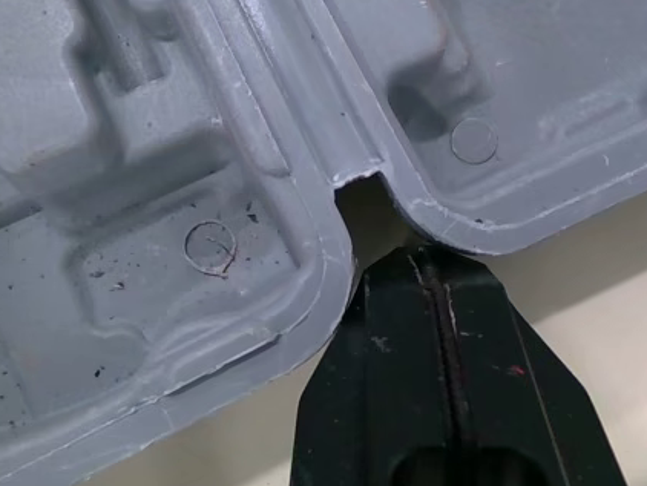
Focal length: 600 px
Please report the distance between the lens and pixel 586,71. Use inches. 4.0 inches.
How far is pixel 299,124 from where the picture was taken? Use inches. 3.3 inches.
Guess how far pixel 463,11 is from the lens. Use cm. 10.3 centimeters.
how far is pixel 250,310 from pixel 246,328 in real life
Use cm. 0.5 centimeters.
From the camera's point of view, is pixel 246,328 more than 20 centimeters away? Nope.
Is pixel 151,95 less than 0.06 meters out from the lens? Nope.
